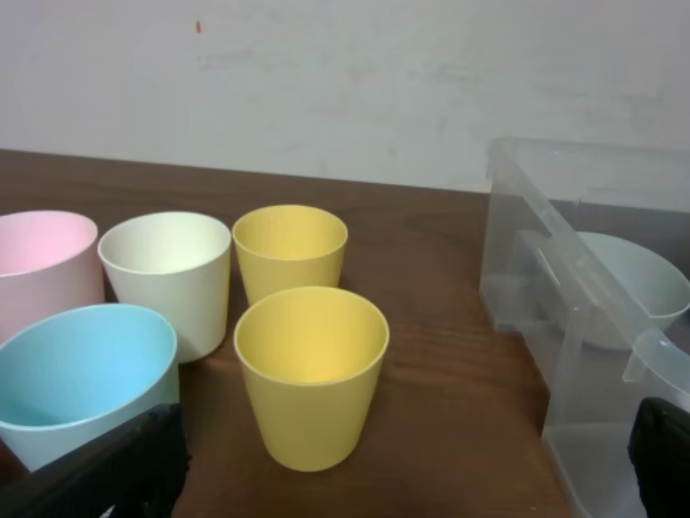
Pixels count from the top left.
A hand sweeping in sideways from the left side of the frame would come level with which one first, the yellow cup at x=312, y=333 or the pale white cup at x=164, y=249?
The pale white cup
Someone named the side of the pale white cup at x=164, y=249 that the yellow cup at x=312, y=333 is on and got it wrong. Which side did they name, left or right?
Left
